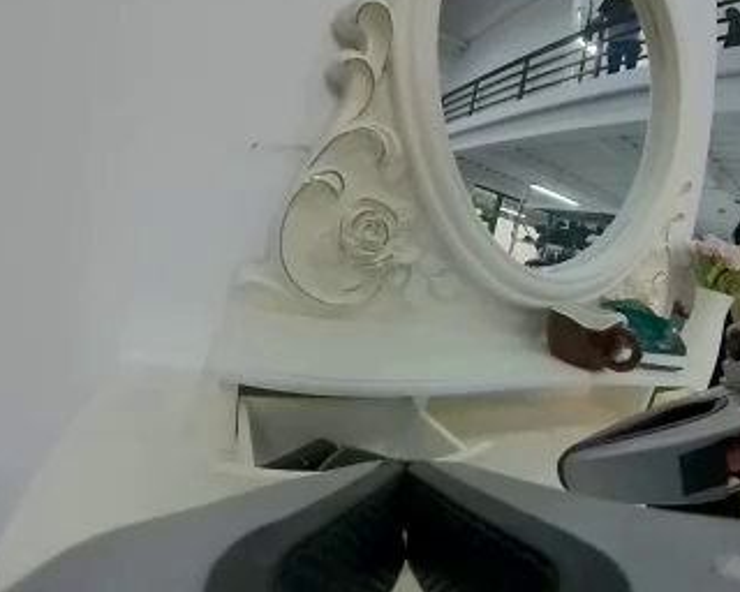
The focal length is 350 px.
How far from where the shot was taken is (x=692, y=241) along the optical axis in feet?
1.69

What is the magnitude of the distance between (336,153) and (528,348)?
1.067 ft

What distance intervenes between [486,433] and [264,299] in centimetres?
28.4

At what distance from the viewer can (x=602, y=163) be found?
3.29 metres

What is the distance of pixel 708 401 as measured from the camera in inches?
5.31

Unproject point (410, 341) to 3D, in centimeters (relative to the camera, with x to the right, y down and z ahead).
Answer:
(4.2, 4.7, 36.0)

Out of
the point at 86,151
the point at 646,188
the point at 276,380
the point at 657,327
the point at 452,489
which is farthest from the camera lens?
the point at 646,188

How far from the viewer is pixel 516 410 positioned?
1.422ft

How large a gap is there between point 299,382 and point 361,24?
0.33 metres

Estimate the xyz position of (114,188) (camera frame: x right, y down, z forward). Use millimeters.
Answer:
(-259, -107, 305)

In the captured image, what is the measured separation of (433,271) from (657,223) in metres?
0.42

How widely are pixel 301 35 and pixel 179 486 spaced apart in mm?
421

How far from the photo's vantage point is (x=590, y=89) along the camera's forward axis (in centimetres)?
268.6

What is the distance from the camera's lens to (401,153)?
0.33m

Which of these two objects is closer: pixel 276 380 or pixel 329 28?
pixel 276 380

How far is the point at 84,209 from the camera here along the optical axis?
0.988ft

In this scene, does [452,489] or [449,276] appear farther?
[449,276]

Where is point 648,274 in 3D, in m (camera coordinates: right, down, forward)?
(0.475, -0.037, 0.491)

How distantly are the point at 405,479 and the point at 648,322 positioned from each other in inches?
20.42

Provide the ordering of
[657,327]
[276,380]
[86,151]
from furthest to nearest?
[657,327] > [86,151] > [276,380]

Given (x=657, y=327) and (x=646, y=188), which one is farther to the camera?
(x=646, y=188)

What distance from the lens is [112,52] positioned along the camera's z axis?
0.27 metres

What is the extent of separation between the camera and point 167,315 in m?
0.35
